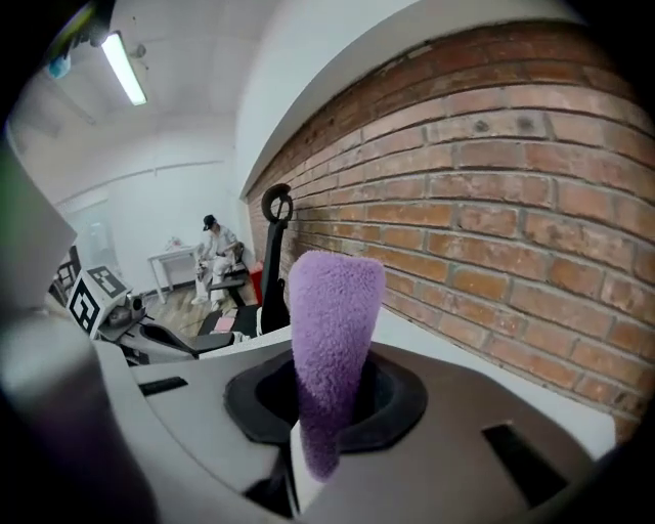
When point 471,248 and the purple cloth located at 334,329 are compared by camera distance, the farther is point 471,248.
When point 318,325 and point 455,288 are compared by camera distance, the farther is point 455,288.
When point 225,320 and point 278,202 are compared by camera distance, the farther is point 278,202.
